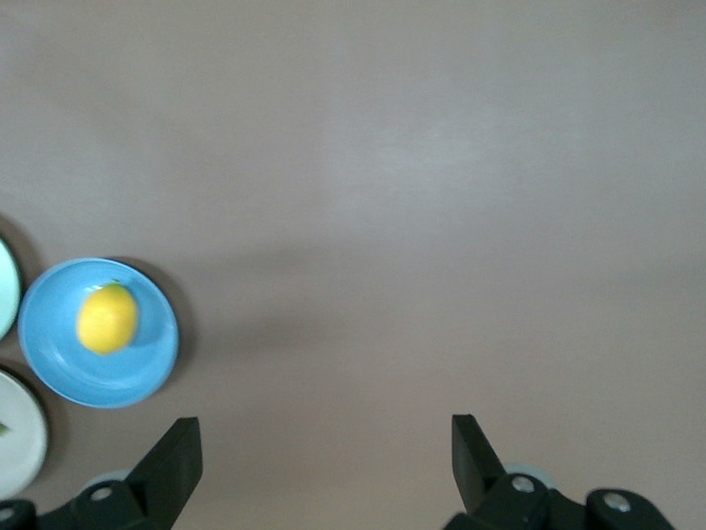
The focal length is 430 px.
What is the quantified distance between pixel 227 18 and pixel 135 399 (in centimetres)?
49.7

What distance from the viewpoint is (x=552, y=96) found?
1.727 feet

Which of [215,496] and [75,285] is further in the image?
[215,496]

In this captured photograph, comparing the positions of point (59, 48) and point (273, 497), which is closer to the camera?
point (59, 48)

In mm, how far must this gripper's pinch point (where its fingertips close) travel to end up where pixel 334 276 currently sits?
399

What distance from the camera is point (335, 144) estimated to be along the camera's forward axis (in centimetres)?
53.4

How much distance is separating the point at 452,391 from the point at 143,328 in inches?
16.62

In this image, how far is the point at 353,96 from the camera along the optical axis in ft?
1.724

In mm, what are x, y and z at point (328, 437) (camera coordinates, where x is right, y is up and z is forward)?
(-39, -238, 594)

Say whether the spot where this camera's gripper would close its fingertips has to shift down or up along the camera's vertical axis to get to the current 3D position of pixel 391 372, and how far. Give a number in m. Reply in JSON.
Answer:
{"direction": "down", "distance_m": 0.084}

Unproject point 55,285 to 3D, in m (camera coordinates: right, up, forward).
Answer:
(-0.387, -0.024, 0.545)

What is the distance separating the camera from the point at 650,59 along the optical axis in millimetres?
520

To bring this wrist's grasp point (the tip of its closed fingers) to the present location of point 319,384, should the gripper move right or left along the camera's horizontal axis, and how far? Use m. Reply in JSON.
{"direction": "left", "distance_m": 0.039}

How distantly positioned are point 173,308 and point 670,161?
671 mm

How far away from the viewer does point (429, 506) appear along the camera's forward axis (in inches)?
24.04

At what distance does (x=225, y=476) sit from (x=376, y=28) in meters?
0.629

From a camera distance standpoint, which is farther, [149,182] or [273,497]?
[273,497]

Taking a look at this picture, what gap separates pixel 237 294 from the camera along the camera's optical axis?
0.563 metres

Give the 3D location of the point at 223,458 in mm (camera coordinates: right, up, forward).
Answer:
(-187, -270, 598)

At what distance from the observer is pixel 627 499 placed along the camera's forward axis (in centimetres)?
9.5

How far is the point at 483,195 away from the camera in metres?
0.545

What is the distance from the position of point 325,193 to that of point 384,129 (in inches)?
4.25

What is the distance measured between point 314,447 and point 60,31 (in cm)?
62.2

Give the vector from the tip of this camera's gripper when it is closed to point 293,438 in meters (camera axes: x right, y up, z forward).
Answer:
(-0.075, -0.180, 0.430)

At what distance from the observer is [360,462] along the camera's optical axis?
600 mm
